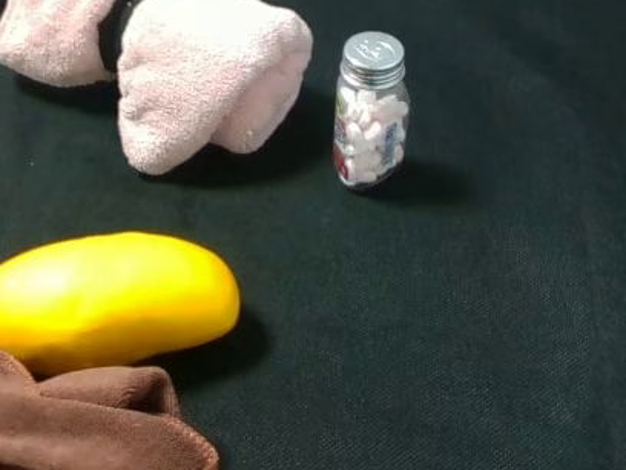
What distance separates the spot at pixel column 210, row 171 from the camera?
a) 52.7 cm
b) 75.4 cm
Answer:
a
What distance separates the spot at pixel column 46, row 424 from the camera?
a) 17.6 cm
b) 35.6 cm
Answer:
b
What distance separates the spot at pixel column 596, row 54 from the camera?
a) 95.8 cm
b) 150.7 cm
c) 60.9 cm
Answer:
c
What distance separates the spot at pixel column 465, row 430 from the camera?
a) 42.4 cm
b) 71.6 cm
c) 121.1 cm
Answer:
a
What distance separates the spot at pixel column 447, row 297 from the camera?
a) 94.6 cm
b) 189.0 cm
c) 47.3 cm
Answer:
c
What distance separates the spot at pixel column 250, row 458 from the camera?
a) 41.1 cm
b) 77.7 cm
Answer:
a
